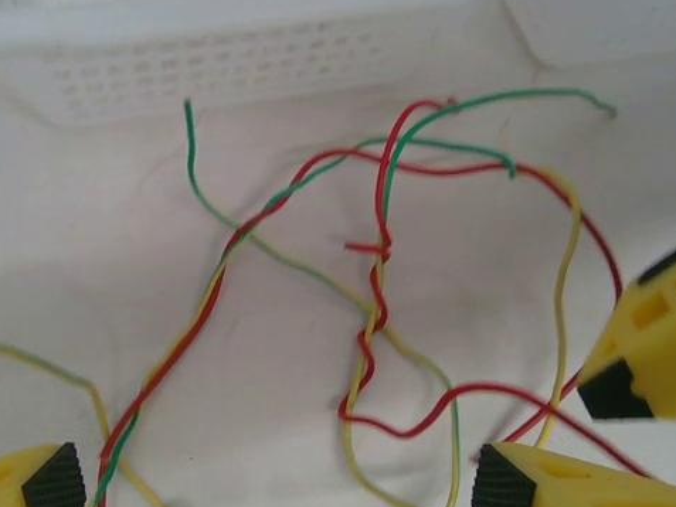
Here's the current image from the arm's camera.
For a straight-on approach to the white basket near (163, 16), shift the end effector 4 cm left and 7 cm up.
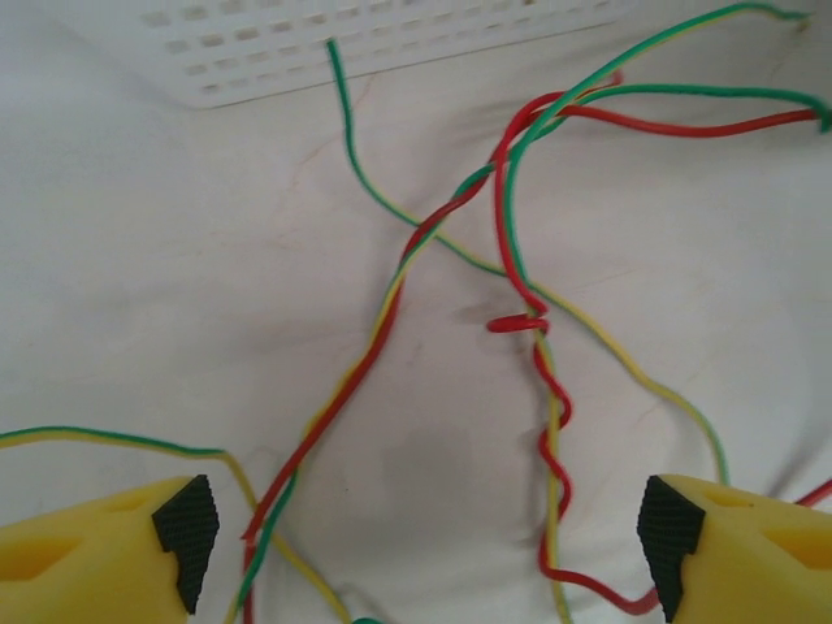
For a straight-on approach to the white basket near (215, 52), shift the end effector 7 cm left and 8 cm up.
